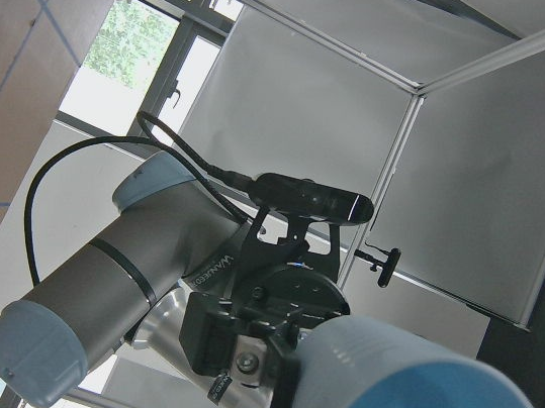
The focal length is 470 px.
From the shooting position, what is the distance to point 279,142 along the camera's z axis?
8.716ft

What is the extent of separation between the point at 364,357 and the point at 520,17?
3.370m

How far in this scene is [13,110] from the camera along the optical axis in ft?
3.054

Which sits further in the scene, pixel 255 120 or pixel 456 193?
pixel 456 193

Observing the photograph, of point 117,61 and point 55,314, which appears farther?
point 117,61

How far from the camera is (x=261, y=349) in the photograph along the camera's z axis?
0.591 ft

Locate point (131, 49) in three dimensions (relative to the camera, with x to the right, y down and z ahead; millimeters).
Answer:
(-793, -871, 2637)

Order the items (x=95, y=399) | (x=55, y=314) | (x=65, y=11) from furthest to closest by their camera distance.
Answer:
1. (x=95, y=399)
2. (x=65, y=11)
3. (x=55, y=314)

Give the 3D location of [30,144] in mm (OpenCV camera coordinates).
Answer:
(-579, -142, 1125)

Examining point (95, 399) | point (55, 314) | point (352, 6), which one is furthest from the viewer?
point (352, 6)

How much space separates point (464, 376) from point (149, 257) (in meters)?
0.291

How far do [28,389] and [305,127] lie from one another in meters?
2.446

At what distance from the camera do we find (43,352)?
13.32 inches

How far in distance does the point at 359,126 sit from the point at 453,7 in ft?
3.526

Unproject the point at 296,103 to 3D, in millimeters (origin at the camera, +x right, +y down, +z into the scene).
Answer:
(139, -576, 2677)

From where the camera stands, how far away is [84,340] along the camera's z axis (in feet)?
1.141

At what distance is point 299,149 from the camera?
2.678 metres

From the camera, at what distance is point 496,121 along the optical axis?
3.026m

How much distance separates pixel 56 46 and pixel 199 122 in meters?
1.585

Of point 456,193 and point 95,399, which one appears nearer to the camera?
point 95,399

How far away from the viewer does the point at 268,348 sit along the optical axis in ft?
0.587

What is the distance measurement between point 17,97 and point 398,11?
2.608 m

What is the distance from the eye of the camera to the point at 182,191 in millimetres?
422
